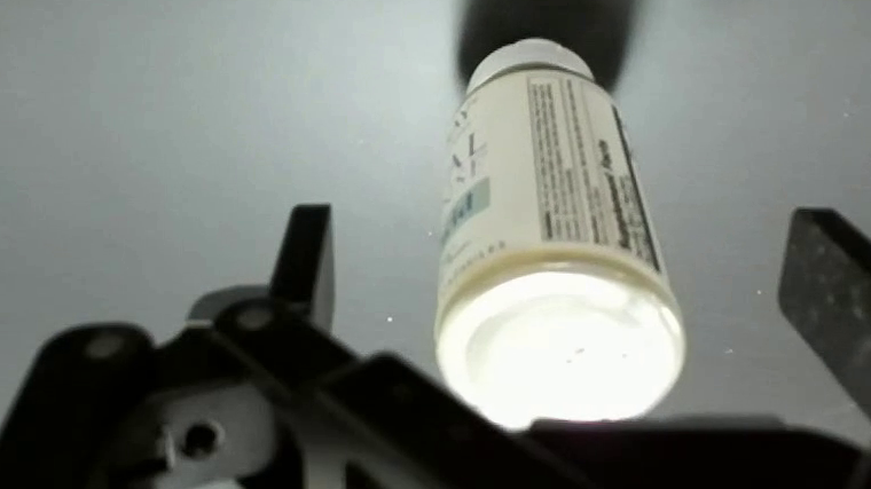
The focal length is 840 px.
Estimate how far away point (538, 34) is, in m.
0.248
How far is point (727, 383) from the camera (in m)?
0.321
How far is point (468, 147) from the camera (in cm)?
20.6
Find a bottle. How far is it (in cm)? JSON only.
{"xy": [557, 334], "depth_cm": 16.5}
